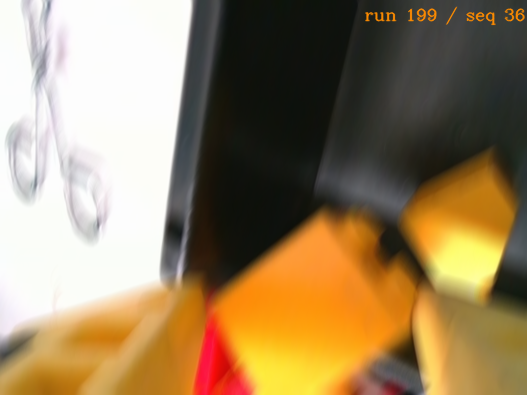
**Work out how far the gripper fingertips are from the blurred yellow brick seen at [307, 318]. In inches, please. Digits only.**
0.3

